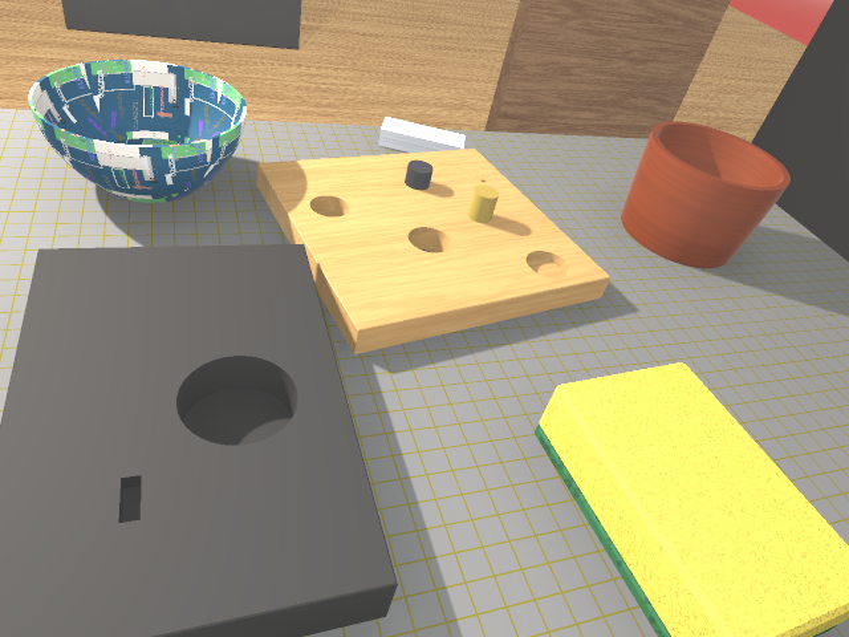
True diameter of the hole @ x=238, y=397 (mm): 44
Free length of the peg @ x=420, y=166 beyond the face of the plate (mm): 12
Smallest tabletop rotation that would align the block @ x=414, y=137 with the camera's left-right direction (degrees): 6
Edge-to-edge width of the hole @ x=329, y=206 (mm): 23
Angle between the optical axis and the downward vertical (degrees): 50
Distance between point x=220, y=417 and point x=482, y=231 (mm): 193
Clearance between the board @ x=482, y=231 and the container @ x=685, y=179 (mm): 70
